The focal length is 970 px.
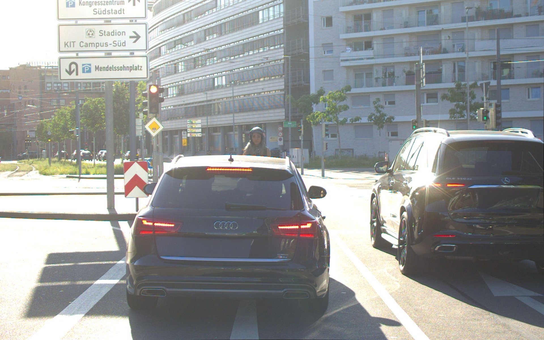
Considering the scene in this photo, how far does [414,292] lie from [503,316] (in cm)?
128

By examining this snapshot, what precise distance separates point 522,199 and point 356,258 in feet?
9.97

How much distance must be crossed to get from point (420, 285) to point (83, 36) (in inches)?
497

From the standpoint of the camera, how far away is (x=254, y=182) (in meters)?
8.42

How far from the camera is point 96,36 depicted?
21338 mm

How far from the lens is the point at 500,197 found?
426 inches

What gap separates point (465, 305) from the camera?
972 centimetres

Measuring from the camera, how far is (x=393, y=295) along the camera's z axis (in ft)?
33.5

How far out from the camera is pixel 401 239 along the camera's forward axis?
42.9 feet

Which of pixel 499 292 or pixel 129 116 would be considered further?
pixel 129 116

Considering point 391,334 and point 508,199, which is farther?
point 508,199

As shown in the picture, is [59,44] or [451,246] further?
[59,44]

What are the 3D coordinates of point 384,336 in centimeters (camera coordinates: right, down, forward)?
(96, 141, 809)

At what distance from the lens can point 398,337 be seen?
8053 mm

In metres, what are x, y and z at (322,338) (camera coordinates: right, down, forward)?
(0.43, 1.41, 8.03)

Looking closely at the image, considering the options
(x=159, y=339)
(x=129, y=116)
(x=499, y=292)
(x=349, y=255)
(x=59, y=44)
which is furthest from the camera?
(x=129, y=116)

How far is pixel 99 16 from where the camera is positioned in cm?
2130

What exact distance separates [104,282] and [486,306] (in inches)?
164

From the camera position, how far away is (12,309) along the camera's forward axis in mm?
9278

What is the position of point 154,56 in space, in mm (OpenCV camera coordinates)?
(-2539, -2402, 21326)

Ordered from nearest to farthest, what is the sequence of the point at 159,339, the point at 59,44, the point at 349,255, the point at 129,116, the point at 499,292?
1. the point at 159,339
2. the point at 499,292
3. the point at 349,255
4. the point at 59,44
5. the point at 129,116

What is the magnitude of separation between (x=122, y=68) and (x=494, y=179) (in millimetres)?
12153

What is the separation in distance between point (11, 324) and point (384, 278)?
15.2ft
